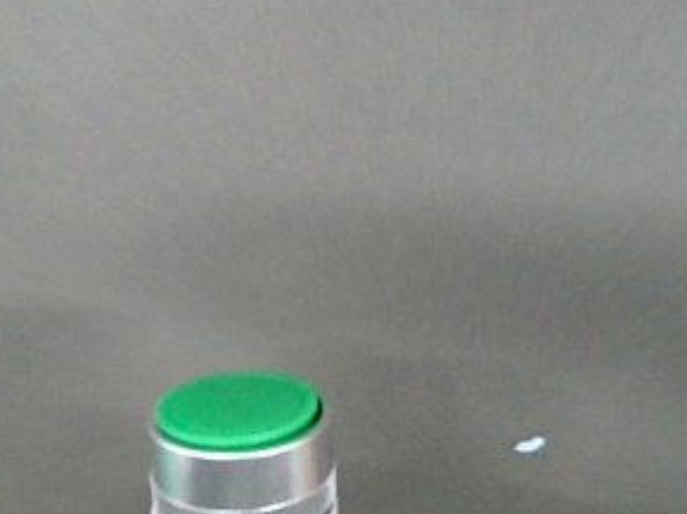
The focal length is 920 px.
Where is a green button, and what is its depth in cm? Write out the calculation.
Position in the image: (226, 408)
Opposite edges: (155, 410), (318, 410)
Size in the image = 318 - 155 = 163 px
Real size ≈ 2.5 cm
Distance from the camera = focal length × real size / size in the image = 920 × 2.5 / 163 = 14.1 cm
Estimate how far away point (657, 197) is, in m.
0.203
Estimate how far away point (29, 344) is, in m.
0.215
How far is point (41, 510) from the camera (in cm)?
22.6
